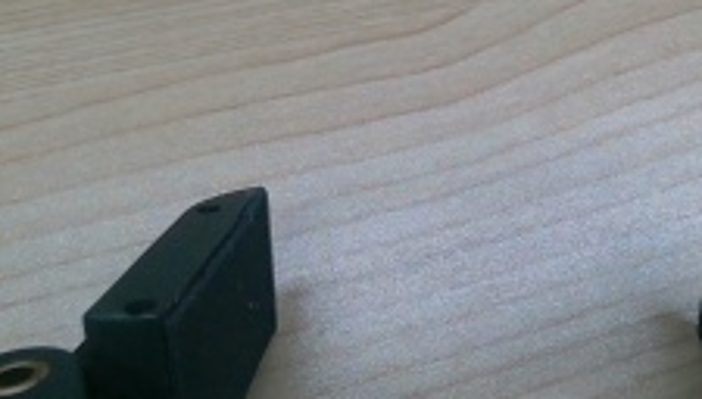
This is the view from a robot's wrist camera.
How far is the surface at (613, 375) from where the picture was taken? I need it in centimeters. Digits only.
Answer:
10.0
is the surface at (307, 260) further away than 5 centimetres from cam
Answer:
yes
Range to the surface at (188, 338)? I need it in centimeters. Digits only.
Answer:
7.0
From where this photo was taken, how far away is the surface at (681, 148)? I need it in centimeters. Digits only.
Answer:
11.8
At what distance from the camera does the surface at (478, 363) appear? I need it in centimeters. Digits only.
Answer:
10.3
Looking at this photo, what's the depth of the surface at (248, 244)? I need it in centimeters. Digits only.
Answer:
8.6
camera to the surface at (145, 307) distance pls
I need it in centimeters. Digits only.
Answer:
6.9
